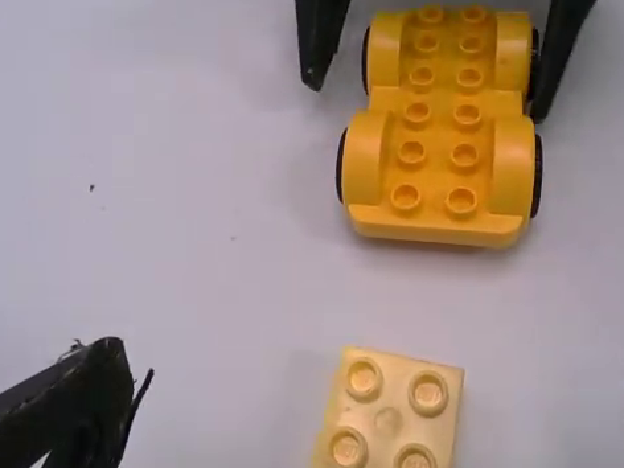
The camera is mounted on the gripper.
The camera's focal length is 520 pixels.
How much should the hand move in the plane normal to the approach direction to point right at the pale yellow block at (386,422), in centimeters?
0.2 centimeters right, 3.3 centimeters down
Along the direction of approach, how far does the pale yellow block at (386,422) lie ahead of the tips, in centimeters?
1.5 centimeters
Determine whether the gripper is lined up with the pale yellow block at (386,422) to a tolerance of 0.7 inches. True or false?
False
